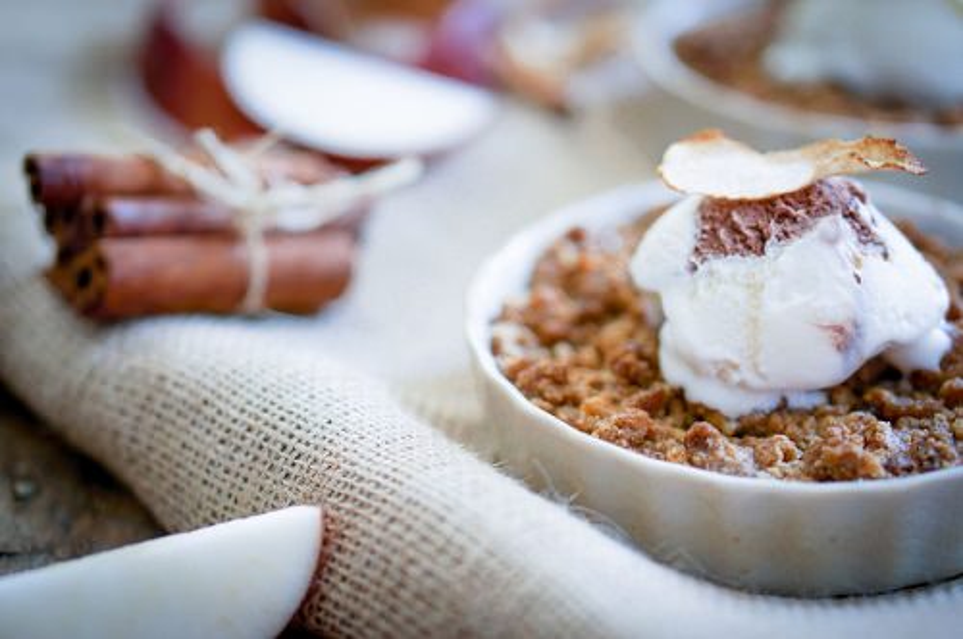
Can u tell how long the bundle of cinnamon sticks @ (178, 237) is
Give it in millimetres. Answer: 72 millimeters
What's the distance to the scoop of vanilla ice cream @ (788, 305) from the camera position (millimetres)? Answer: 365 millimeters
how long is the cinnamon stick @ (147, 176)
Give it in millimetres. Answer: 72 millimeters
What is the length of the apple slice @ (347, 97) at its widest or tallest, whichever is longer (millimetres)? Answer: 76 millimeters
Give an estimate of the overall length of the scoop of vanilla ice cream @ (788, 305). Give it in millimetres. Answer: 61 millimeters
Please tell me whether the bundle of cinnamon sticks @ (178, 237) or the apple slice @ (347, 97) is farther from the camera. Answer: The apple slice
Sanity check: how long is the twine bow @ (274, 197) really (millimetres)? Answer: 63 millimeters
